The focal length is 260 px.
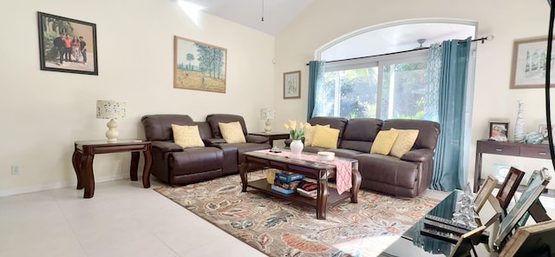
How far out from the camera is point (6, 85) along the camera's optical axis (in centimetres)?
298

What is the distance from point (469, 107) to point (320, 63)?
2.53 m

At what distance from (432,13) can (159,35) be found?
4.21 metres

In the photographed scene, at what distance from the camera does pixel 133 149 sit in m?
3.31

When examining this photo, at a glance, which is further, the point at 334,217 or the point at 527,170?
the point at 527,170

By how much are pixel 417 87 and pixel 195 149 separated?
360 cm

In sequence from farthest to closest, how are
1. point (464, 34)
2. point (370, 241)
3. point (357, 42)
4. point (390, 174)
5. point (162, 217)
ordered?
point (357, 42) > point (464, 34) > point (390, 174) > point (162, 217) > point (370, 241)

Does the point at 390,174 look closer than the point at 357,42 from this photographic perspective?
Yes

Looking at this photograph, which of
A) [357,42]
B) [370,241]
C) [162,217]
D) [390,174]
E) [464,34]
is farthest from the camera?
[357,42]

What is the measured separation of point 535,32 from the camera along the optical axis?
315 cm

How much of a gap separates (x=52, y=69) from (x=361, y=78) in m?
4.69

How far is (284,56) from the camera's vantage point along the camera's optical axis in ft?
19.1

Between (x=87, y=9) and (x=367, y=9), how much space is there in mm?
4258

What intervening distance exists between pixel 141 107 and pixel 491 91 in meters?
5.01

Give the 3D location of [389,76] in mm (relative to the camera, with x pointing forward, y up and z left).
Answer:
(4473, 889, -1935)

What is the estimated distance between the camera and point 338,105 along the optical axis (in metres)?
5.25

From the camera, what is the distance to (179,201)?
2939 mm

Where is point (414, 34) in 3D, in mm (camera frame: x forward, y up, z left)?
(4402, 1596, -2316)

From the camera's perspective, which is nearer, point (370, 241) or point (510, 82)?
point (370, 241)

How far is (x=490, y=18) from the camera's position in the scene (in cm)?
344

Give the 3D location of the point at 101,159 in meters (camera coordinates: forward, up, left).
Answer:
(3.74, -0.44, 2.53)

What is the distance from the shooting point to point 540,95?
123 inches

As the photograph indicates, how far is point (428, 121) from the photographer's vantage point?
369cm
